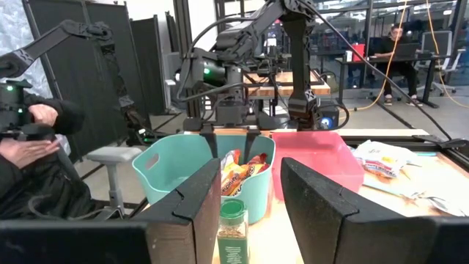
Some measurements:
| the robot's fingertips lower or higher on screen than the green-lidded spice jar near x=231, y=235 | Higher. |
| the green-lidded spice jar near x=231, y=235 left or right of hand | Left. |
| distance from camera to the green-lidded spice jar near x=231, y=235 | 32 cm. |
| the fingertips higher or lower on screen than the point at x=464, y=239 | Higher. |
